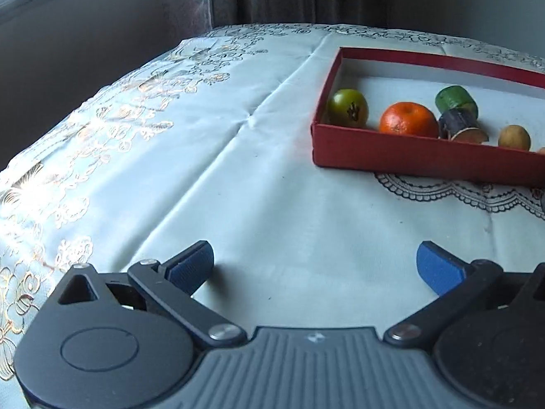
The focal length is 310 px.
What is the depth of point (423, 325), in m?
0.06
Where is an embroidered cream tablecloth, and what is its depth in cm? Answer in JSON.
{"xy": [242, 163], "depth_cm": 22.7}
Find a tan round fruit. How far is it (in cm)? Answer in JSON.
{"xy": [515, 136], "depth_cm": 21.1}
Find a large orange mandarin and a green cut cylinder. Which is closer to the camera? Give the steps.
Large orange mandarin: pixel (408, 119), depth ~ 21.0 cm
Green cut cylinder: pixel (457, 101), depth ~ 24.5 cm
Depths: 21.0 < 24.5
Closer to the camera: large orange mandarin
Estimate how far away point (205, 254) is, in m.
0.13
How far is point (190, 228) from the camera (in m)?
0.17
